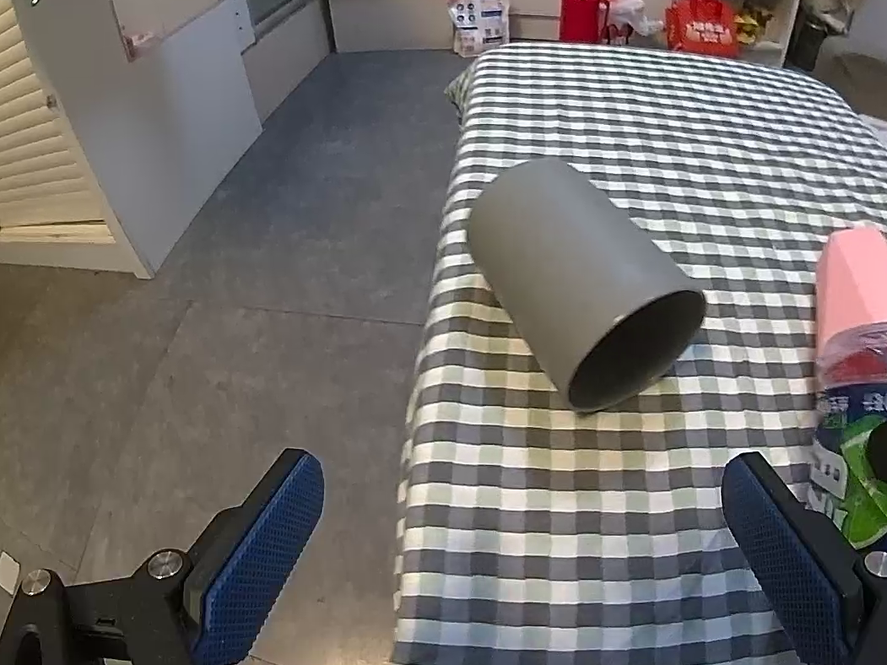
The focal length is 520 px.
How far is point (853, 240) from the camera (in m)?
0.234
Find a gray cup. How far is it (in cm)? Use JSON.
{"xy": [603, 307], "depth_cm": 18.2}
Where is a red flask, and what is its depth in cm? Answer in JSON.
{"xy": [584, 6], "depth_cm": 133.1}
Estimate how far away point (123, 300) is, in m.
0.923
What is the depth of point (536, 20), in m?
1.698
